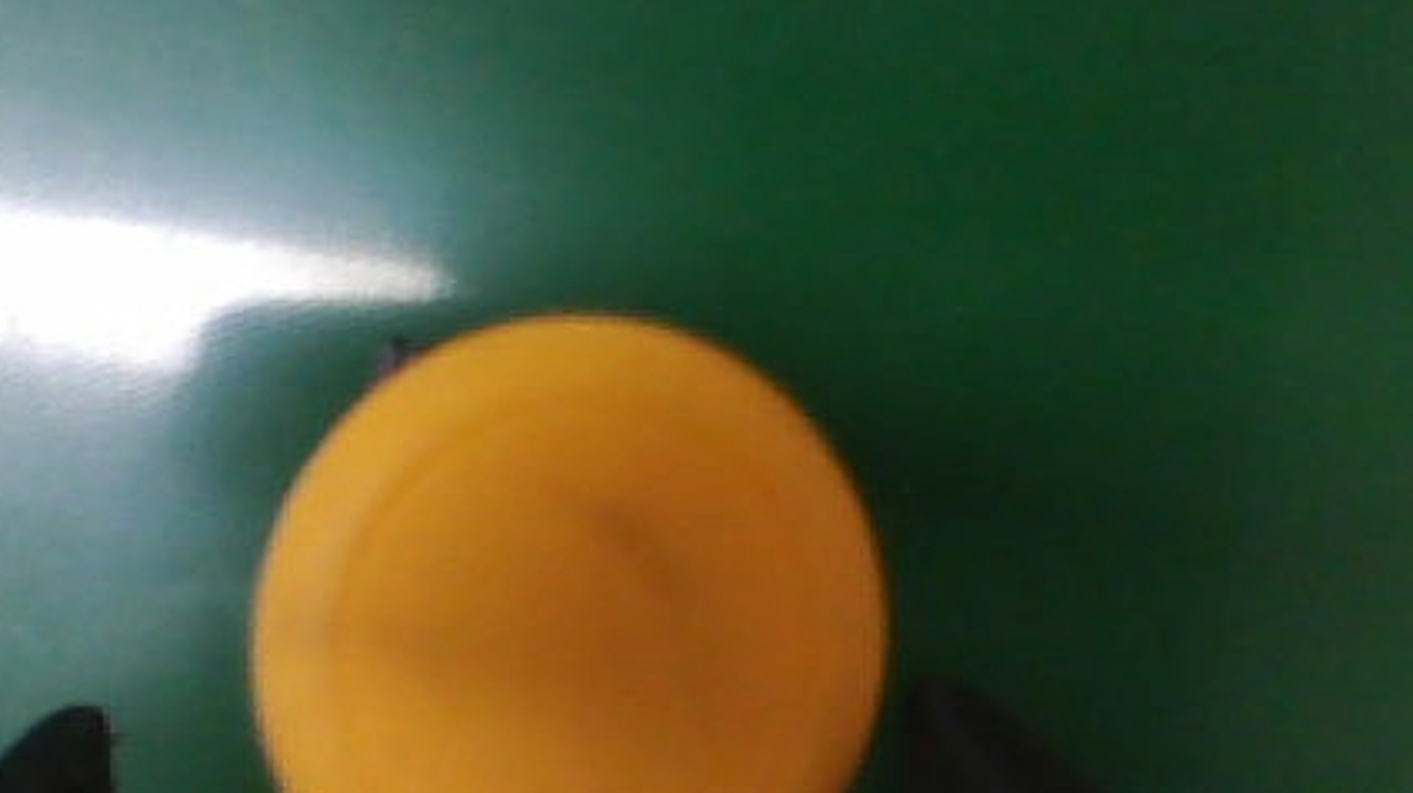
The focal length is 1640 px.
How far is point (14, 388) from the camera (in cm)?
16.9
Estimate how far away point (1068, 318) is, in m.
0.177
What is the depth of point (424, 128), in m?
0.173
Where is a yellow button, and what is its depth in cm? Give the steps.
Pixel: (571, 621)
Edges: (254, 643), (884, 643)
Size in pixels = 884 - 254 = 630 px
True size ≈ 4.6 cm
Depth = focal length · true size / size in pixels = 1640 · 4.6 / 630 = 12.0 cm
